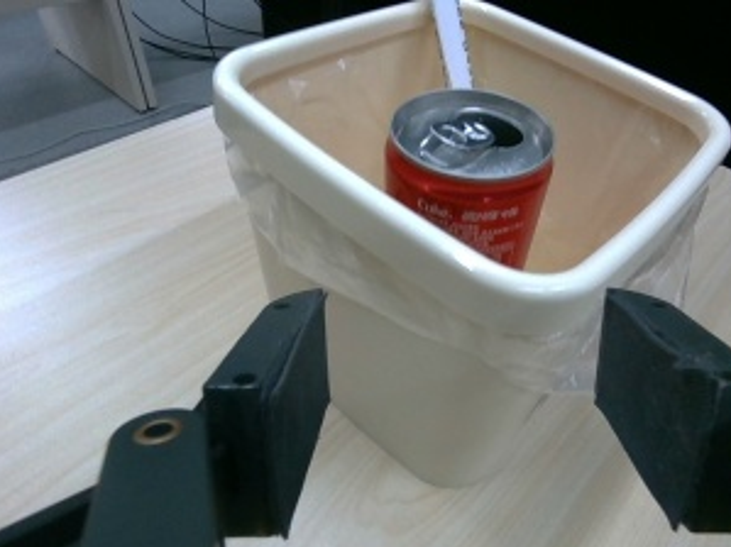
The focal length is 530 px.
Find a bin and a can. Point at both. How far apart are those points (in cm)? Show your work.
Bin: pixel (463, 335), depth ≈ 15.7 cm
Can: pixel (470, 145), depth ≈ 17.0 cm
Offset across the image ≈ 6.0 cm
Depth offset = 17.0 − 15.7 = 1.3 cm
Total distance = √(offset across the image² + depth offset²) = √(6.0² + 1.3²) = 6.1 cm
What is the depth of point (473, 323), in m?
0.151
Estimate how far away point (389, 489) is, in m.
0.246
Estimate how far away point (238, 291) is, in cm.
31.5
